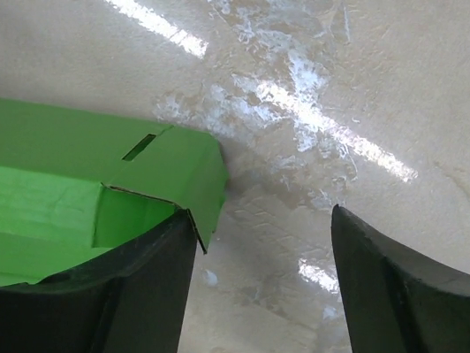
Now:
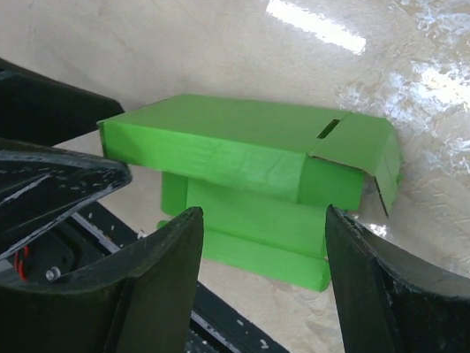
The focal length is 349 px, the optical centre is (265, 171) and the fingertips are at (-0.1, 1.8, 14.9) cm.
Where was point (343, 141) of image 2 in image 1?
[152, 166]
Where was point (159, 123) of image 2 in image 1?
out of view
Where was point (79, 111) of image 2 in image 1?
out of view
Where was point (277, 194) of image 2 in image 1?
[65, 236]
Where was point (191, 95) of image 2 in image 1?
out of view
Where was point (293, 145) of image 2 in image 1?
[87, 171]
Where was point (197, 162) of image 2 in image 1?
out of view
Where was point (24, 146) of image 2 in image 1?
out of view
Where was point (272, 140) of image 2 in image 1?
[57, 161]
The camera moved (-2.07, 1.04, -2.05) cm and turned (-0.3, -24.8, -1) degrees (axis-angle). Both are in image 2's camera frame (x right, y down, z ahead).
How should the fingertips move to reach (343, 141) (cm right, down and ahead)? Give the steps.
Match in image 1: (152, 166)
Lens distortion: small
Without the rotation = (152, 166) rotated by (0.3, 24.8, 1) degrees = (307, 164)
Shift in x = 307 − 343 = -36 px
Pixels from centre = 307 − 265 = 42 px
Depth = (focal length × move right − pixels from centre × move ahead) ÷ shift = (349 × (-2.07) − 42 × (-2.05)) ÷ (-36) = (-722.43 − (-86.1)) ÷ (-36) = -636.33 ÷ (-36) = 17.7 cm
Right of the camera = (x − centre x) × depth ÷ focal length = (343 − 265) × 17.7 ÷ 349 = 4.0 cm
Down from the camera = (y − centre y) × depth ÷ focal length = (141 − 171) × 17.7 ÷ 349 = -1.5 cm
Offset = (right, down, depth) − fingertips = (4.0, -1.5, 17.7) − (-0.1, 1.8, 14.9) = (4.1, -3.3, 2.8) cm
Would closing now pinch that exact spot? no
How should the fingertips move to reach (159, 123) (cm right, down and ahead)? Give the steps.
Match in image 1: out of view, so can't triangulate
Estimated depth ≈ 19.3 cm
Right of the camera = (x − centre x) × depth ÷ focal length = (159 − 265) × 19.3 ÷ 349 = -5.9 cm
Down from the camera = (y − centre y) × depth ÷ focal length = (123 − 171) × 19.3 ÷ 349 = -2.7 cm
Offset = (right, down, depth) − fingertips = (-5.9, -2.7, 19.3) − (-0.1, 1.8, 14.9) = (-5.8, -4.5, 4.4) cm
Would closing now pinch that exact spot? no
